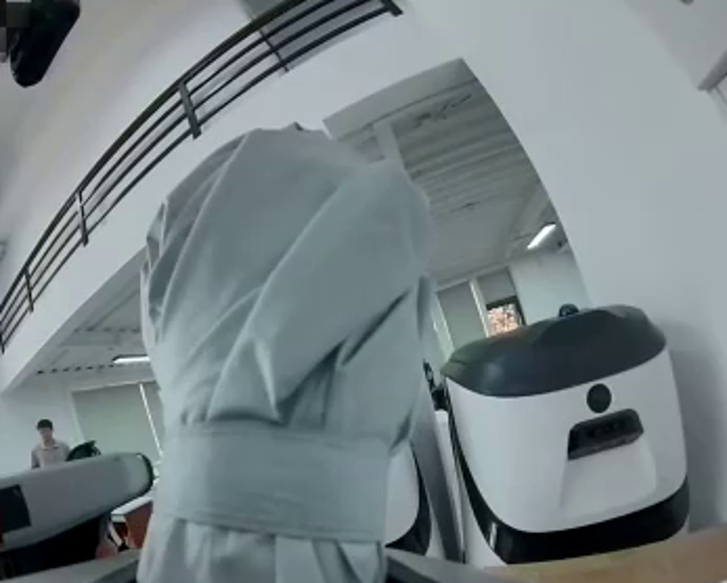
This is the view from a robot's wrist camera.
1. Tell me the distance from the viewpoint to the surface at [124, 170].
2.143 m
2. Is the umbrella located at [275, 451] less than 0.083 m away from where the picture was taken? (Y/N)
Y
